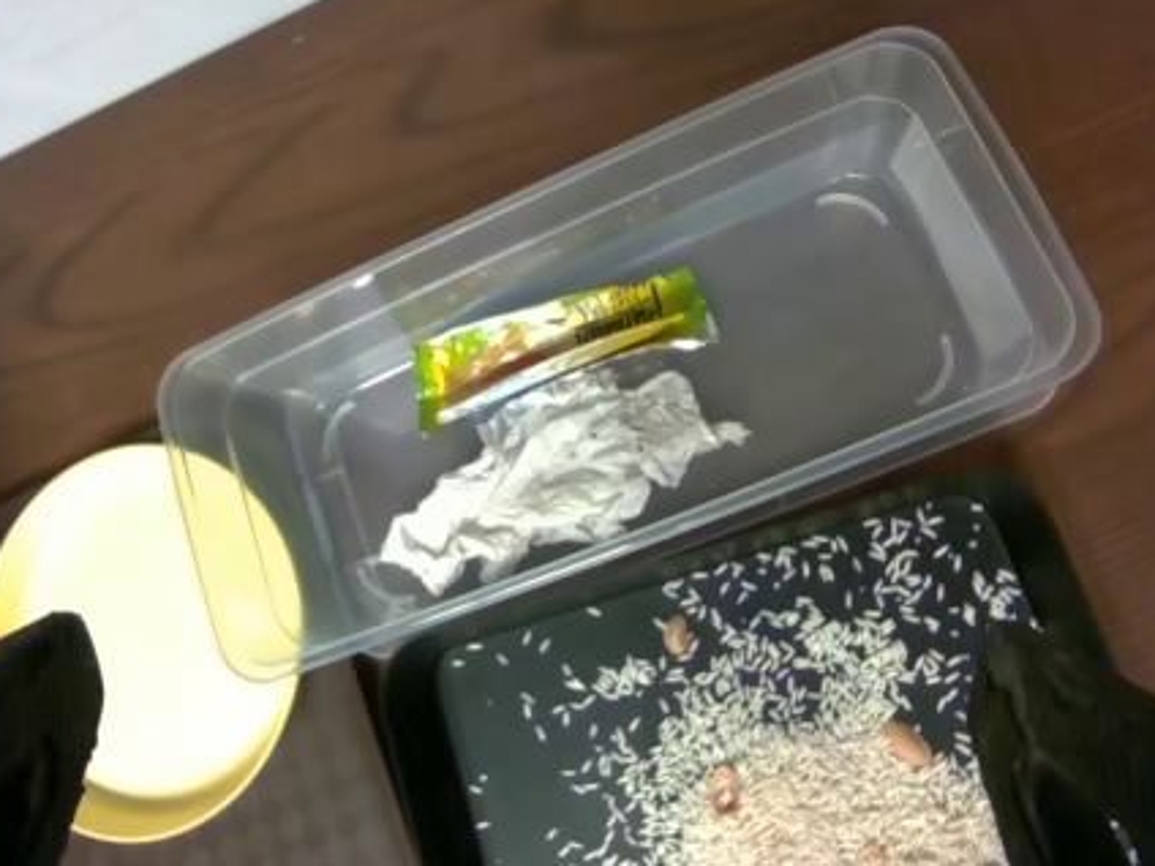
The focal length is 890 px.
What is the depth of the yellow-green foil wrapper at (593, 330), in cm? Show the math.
Actual size: about 13.4 cm
Edge pixels: (417, 386), (703, 297)
Size in the image = sqrt((703 - 417)^2 + (386 - 297)^2) = 300 px
Distance from the camera = focal length * actual size / size in the image = 890 * 13.4 / 300 = 39.8 cm
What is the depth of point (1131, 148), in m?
0.366
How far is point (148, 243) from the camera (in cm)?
49.5
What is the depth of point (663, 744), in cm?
37.1
